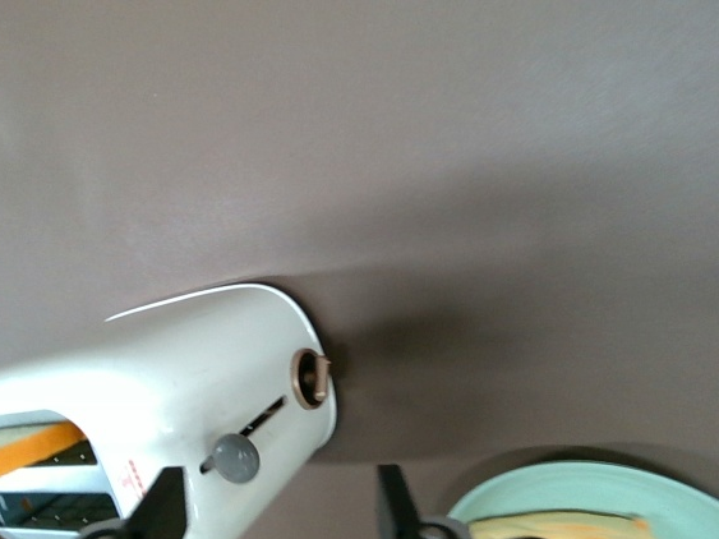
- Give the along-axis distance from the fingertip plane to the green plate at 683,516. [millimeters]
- 116 millimeters
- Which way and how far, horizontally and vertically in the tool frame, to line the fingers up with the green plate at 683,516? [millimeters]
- 220 millimeters right, 82 millimeters down
